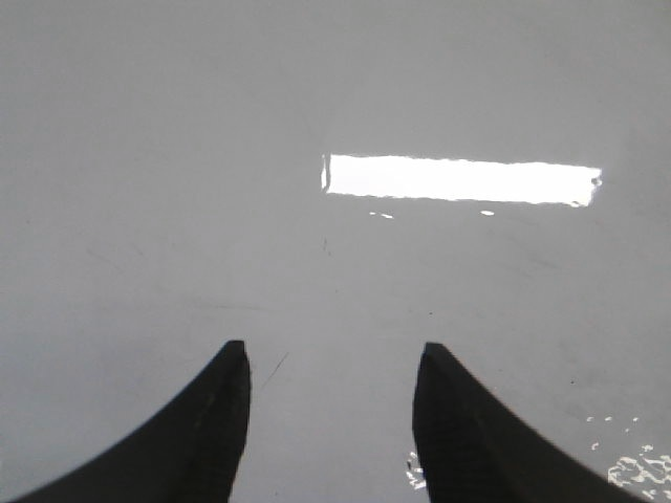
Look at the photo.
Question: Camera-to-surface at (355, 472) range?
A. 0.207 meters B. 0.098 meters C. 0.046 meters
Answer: A.

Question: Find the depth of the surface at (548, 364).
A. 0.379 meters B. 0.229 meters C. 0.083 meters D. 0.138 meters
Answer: B.

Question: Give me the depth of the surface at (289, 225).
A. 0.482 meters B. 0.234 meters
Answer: B.

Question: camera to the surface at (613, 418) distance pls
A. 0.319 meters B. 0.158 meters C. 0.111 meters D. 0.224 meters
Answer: D.

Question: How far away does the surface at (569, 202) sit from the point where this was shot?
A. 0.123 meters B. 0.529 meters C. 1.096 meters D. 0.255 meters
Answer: D.

